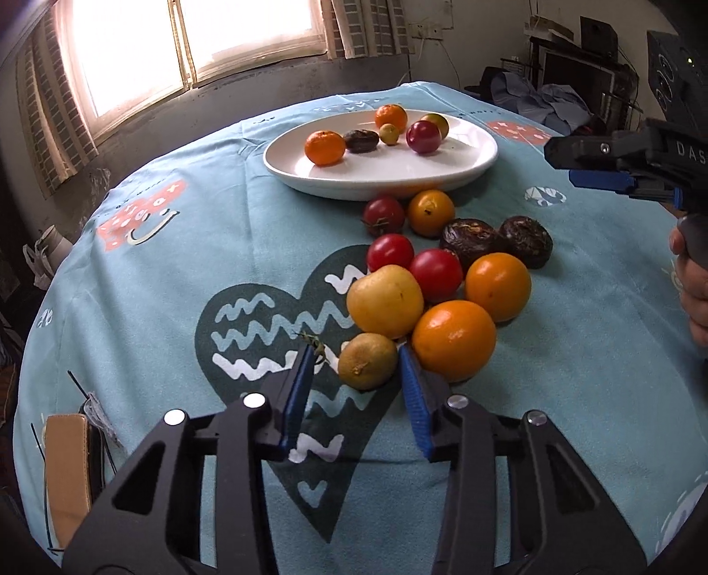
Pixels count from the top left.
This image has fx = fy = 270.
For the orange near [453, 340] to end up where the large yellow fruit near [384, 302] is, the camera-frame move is 0.028 metres to the left, 0.015 metres up and 0.015 metres forward.
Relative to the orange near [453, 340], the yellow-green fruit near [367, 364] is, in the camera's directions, 0.036 metres to the left, 0.011 metres down and 0.006 metres forward.
